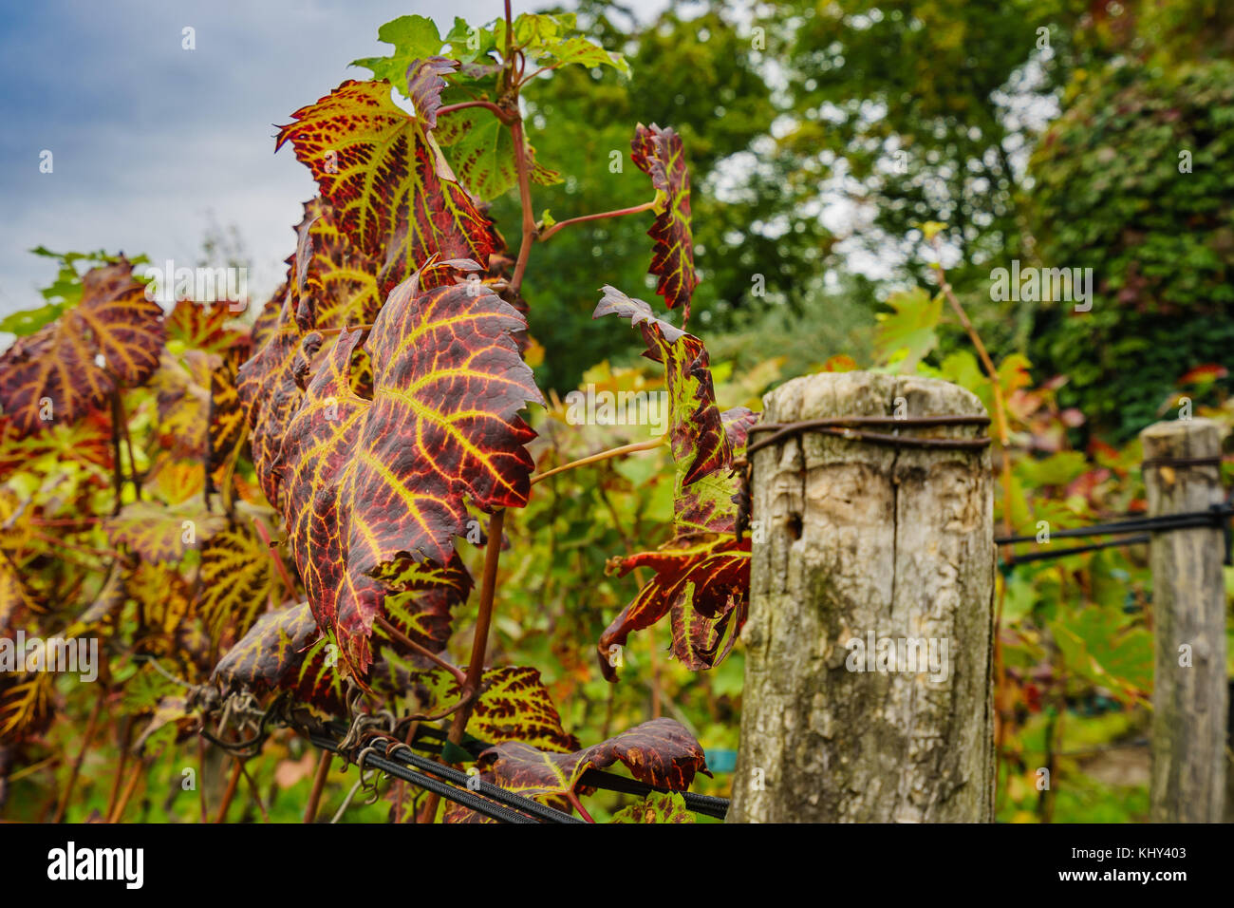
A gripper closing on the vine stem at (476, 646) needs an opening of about 0.7 cm.
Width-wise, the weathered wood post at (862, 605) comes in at 8.6 cm.
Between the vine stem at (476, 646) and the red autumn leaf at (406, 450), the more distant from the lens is the vine stem.
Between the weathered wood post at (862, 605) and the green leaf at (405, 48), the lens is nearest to the weathered wood post.
